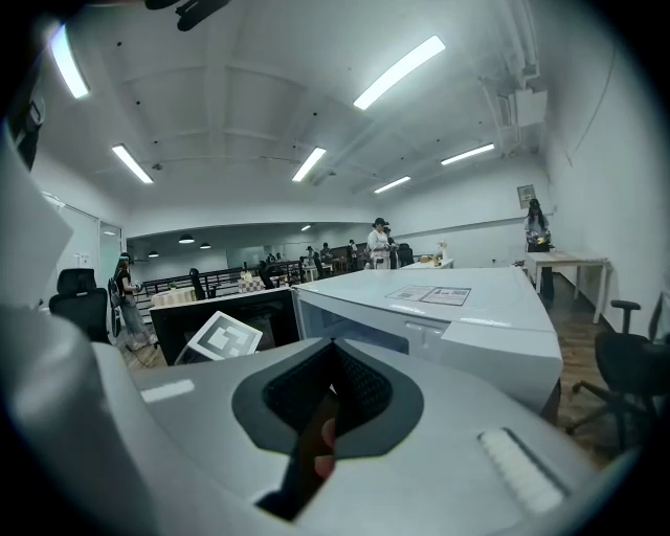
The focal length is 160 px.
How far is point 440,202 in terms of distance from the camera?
157.77 inches

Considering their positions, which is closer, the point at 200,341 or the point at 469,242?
the point at 200,341

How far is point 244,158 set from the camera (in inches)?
117.64

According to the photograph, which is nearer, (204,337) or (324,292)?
(204,337)

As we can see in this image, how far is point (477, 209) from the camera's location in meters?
3.21

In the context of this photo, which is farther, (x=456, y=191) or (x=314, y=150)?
(x=456, y=191)

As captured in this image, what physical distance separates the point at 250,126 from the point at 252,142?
1.548ft

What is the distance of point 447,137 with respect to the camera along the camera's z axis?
256.0 centimetres

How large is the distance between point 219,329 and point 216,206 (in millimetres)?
4426

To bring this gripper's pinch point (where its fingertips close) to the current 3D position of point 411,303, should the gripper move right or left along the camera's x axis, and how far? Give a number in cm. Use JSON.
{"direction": "right", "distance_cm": 9.1}

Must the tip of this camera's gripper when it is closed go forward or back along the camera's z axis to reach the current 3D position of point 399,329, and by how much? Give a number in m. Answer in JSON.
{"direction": "forward", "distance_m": 0.047}

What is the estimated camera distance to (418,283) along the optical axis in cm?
24.5

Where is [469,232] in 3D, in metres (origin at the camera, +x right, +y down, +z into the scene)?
(3.586, -0.821, 3.495)

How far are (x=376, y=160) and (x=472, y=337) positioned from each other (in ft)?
15.44

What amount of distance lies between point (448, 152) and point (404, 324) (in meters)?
4.97

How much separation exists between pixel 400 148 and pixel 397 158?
0.43m

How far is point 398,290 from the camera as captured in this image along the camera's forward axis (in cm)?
22.1

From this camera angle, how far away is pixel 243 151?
9.337 ft

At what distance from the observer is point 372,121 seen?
244.7 cm

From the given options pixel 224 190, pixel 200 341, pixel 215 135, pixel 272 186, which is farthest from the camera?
pixel 272 186

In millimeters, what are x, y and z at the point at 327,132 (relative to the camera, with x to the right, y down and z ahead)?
(-193, -2740, 2756)

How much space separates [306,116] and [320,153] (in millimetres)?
874

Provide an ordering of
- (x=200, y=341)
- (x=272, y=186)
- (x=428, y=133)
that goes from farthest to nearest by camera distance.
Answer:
(x=272, y=186), (x=428, y=133), (x=200, y=341)

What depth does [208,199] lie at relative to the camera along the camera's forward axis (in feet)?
10.21

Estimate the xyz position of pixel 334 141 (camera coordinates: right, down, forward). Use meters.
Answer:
(-0.043, -2.735, 3.052)

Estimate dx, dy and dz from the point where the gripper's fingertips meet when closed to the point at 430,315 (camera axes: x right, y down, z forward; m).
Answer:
(0.092, -0.006, 0.020)

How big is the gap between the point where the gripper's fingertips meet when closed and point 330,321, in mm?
365
